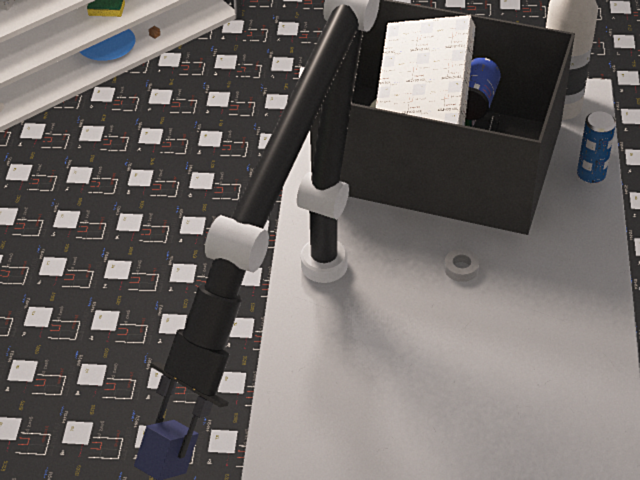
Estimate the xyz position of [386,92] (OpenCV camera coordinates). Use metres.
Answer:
(0.117, -0.259, 2.397)

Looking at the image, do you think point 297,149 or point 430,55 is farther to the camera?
point 430,55

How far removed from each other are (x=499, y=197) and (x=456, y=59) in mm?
253

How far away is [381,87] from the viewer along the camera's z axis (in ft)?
7.893

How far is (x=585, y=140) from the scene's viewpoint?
2.416m

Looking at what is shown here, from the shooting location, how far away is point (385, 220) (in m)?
2.423

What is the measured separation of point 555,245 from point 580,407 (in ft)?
1.138

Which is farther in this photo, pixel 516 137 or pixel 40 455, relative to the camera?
pixel 40 455

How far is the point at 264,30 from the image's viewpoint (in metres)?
4.029

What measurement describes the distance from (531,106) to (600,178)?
205mm

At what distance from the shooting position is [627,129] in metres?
3.707

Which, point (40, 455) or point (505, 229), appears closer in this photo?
point (505, 229)

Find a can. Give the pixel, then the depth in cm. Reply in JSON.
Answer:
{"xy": [596, 147], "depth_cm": 240.9}

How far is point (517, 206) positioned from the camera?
235.1 cm

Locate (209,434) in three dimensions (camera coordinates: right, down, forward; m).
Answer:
(-0.246, 0.434, 3.042)

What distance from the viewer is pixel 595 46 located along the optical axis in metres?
3.953

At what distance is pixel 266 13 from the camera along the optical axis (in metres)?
4.085

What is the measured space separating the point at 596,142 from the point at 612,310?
316 millimetres
